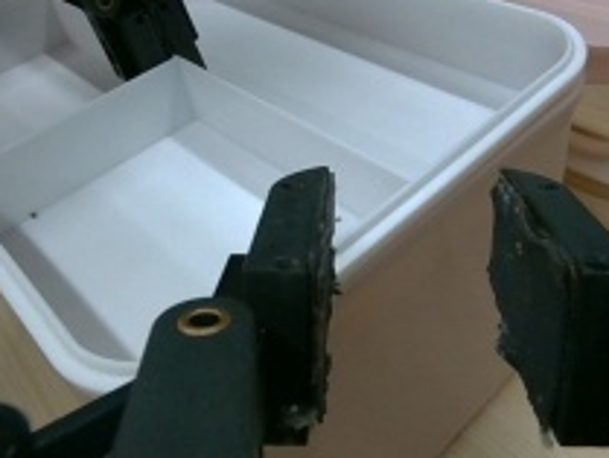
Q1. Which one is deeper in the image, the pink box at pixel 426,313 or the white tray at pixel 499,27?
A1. the white tray

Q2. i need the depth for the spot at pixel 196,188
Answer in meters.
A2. 0.197 m

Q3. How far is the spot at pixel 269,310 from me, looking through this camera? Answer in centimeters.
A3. 7.5 cm

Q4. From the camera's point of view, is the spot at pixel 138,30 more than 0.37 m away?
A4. no

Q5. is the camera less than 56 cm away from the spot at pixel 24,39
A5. yes

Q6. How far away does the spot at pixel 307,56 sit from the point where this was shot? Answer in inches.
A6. 9.7 in

